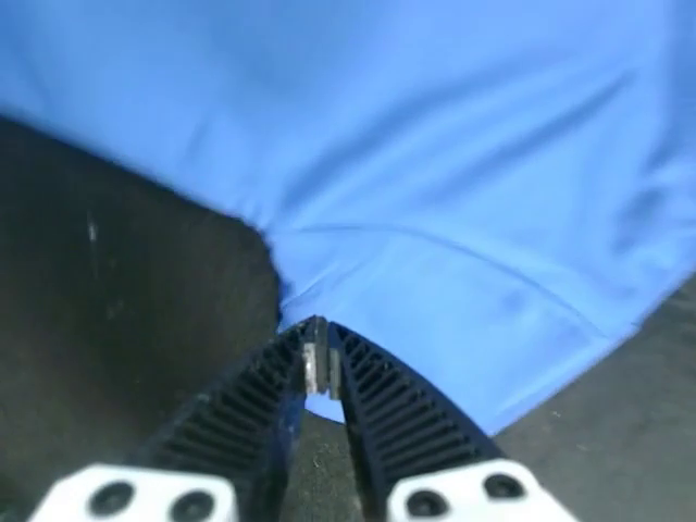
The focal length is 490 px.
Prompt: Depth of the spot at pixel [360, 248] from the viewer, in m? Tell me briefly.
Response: From the viewpoint of this photo, the spot at pixel [360, 248] is 0.201 metres away.

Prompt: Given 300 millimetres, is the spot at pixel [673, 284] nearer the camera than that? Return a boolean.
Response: true

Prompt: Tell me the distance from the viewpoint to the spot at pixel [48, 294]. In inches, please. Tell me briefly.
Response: In camera coordinates, the spot at pixel [48, 294] has a depth of 8.3 inches.

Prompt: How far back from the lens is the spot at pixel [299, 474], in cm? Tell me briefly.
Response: Along the camera's viewing axis, the spot at pixel [299, 474] is 24.2 centimetres out.

